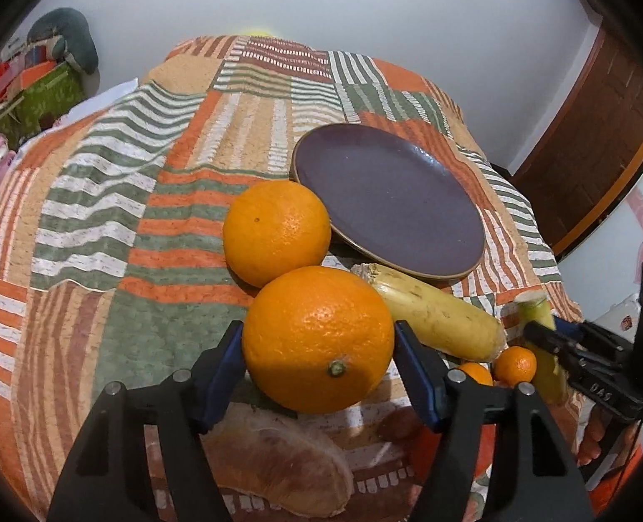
**Compute the depth of the spot at pixel (150, 110) in camera coordinates.**
about 20.9 centimeters

**Who is nearer to the camera, the spot at pixel (194, 387) or the spot at pixel (391, 129)?**
the spot at pixel (194, 387)

**Could you work out the distance between the spot at pixel (194, 387) and the spot at pixel (522, 170)?**
about 241.4 centimeters

**The spot at pixel (323, 71) to the spot at pixel (196, 227), how far?**
about 42.9 centimeters

**hey which is further back, the spot at pixel (522, 170) or the spot at pixel (258, 279)**
the spot at pixel (522, 170)

